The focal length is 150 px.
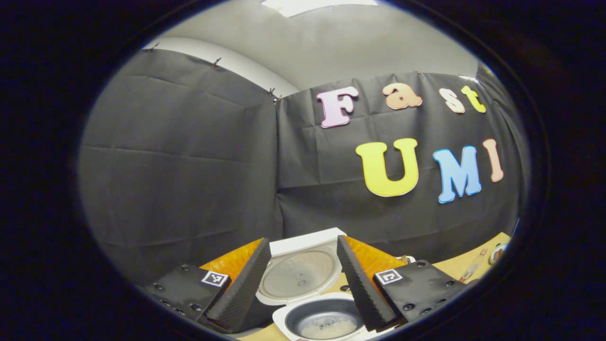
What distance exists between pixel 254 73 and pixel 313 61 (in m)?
0.956

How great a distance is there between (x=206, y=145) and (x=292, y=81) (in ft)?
8.134

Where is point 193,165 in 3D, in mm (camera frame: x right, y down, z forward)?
(-497, -40, 549)

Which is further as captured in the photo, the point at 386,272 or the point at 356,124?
the point at 356,124

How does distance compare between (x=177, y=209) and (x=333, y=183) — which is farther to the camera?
(x=333, y=183)

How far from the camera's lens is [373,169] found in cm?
74.0

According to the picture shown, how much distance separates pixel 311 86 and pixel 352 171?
2.572m

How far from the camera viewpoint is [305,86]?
2.505 metres

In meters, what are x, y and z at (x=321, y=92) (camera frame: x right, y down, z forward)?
(0.139, -0.711, 1.012)

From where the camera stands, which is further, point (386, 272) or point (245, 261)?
point (245, 261)

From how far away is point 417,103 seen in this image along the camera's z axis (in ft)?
2.169

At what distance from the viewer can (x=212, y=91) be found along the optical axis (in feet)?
2.133

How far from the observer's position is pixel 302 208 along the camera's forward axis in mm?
870

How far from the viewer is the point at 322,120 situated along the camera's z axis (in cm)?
95.1

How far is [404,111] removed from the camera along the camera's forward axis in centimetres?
70.6

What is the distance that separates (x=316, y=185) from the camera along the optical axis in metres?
0.866

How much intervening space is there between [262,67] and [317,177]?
7.223 ft

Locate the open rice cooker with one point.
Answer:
[312,303]
